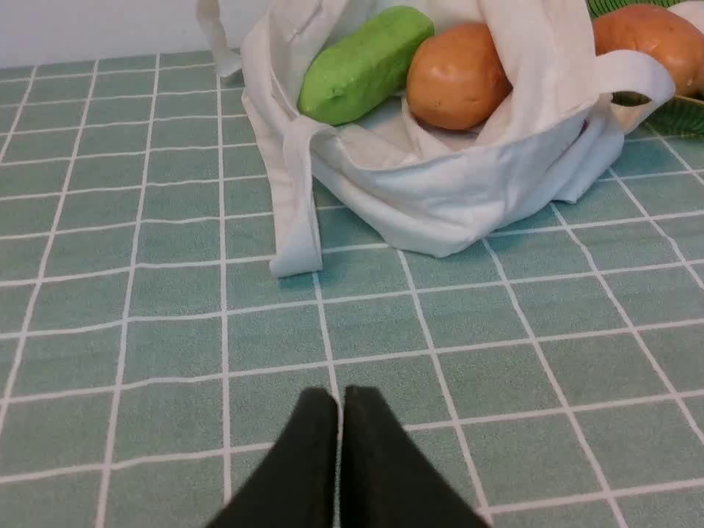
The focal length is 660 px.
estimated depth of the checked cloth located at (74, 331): 30.6 cm
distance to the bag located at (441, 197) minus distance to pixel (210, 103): -14.4 cm
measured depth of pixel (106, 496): 24.5 cm
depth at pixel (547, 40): 37.2 cm
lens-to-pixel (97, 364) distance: 29.2 cm
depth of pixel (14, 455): 25.7 cm
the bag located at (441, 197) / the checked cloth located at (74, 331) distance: 18.5 cm
